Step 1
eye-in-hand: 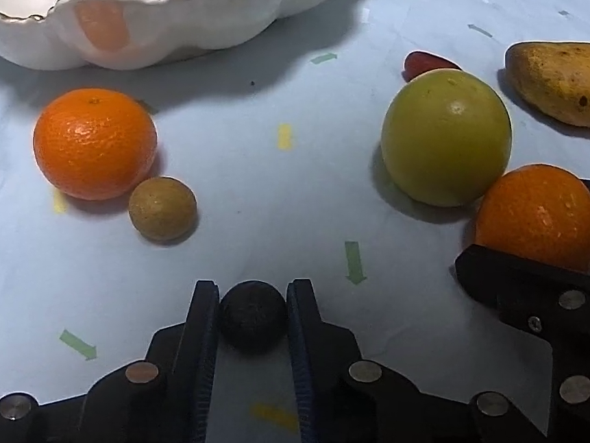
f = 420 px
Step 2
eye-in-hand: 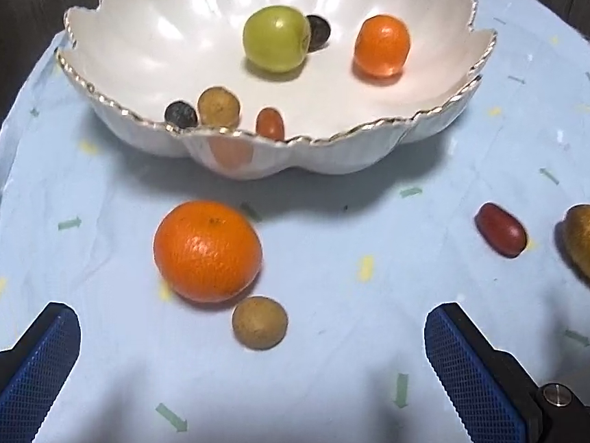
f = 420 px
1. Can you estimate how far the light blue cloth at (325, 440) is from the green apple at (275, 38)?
Approx. 0.233 metres
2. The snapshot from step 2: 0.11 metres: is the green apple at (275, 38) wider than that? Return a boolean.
False
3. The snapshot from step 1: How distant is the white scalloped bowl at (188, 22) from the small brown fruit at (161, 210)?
Approx. 0.075 metres
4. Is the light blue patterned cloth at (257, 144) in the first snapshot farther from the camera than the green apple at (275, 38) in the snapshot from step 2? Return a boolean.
False
